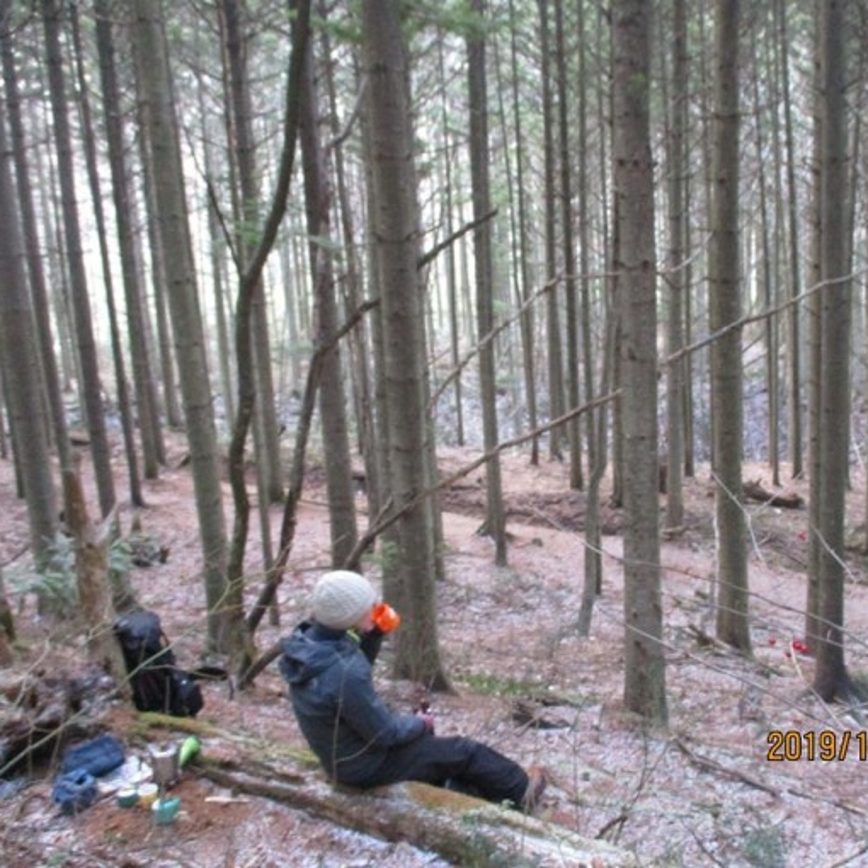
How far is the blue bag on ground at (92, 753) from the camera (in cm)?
382.6
